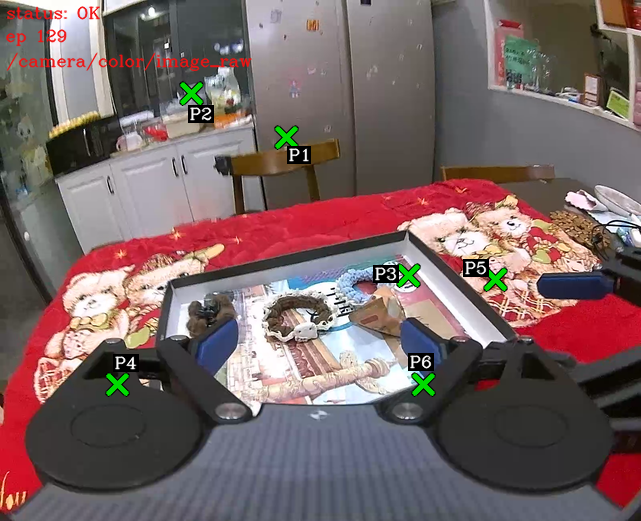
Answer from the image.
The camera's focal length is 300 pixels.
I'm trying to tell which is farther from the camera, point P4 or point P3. Point P3
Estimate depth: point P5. About 0.339 meters
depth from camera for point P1 About 1.294 meters
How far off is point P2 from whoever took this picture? About 1.595 meters
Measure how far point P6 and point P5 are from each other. About 0.335 meters
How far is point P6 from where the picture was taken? About 0.070 meters
